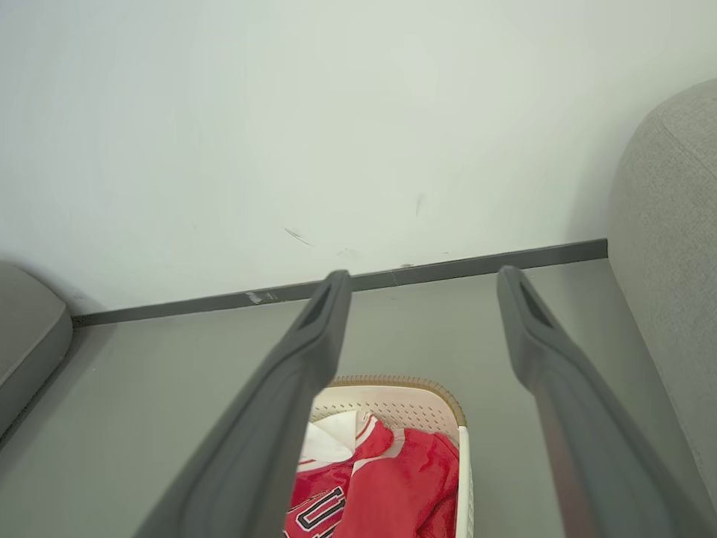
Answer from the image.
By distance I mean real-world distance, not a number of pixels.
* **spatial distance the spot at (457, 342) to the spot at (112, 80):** 0.684 meters
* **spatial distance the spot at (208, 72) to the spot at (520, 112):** 0.442 meters
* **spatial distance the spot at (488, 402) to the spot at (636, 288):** 0.262 meters
